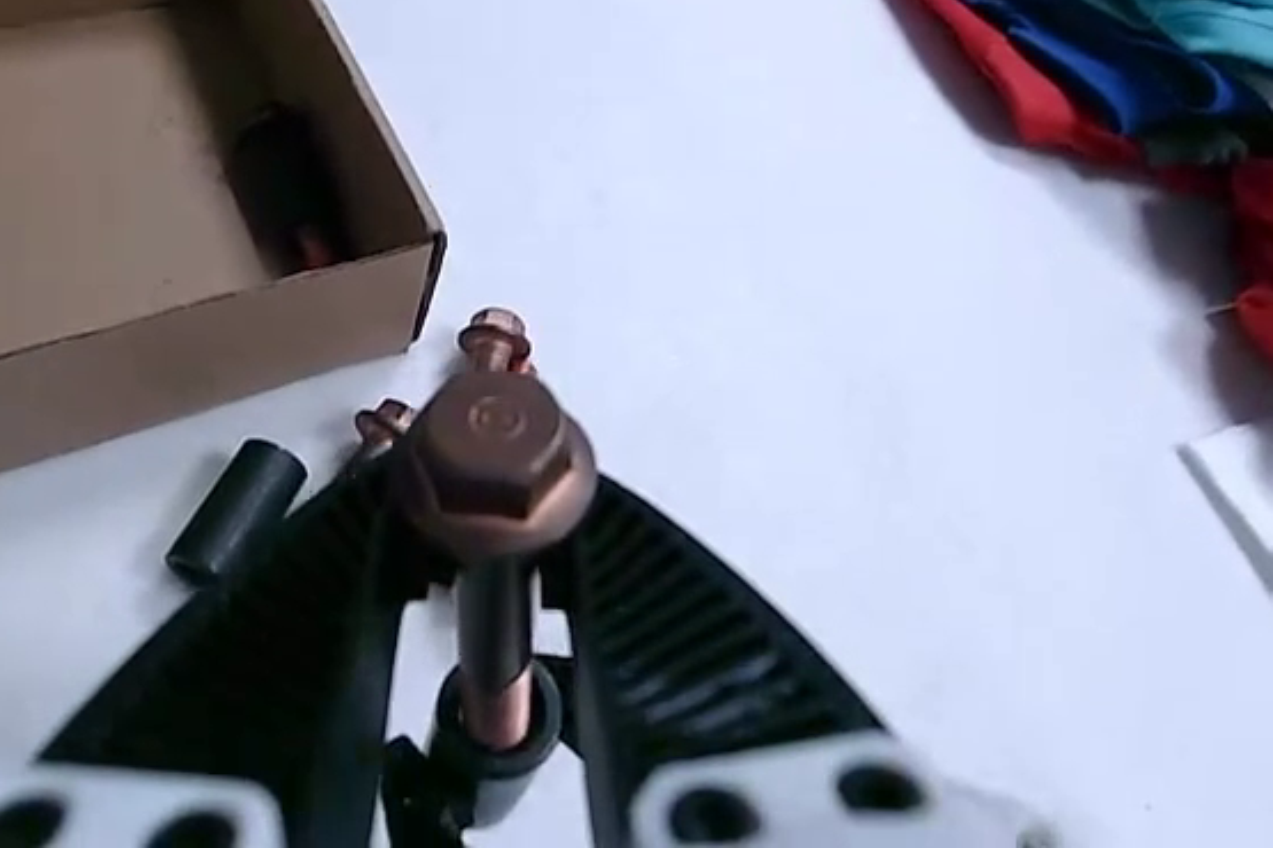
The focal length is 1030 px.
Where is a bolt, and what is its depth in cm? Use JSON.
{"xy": [496, 338], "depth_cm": 28.3}
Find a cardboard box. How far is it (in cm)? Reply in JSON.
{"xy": [42, 56], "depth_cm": 31.8}
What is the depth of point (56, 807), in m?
0.073
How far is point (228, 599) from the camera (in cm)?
10.0
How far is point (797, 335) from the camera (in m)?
0.328
